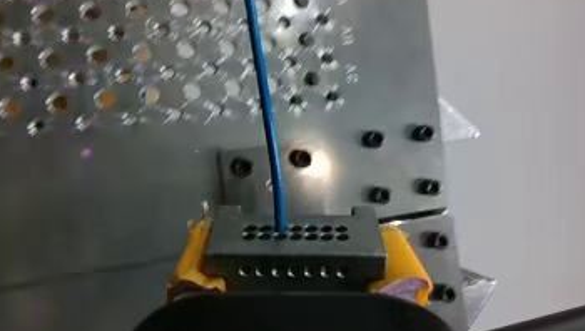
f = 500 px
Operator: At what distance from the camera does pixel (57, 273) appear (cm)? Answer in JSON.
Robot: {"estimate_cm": 22.7}
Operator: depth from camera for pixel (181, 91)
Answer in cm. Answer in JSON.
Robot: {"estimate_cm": 24.0}
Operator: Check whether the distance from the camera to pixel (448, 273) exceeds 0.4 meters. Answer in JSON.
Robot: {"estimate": false}
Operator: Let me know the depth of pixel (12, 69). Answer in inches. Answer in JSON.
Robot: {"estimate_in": 8.7}
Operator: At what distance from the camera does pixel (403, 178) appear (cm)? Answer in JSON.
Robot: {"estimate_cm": 27.2}
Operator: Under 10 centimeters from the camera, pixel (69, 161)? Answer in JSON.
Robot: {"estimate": false}
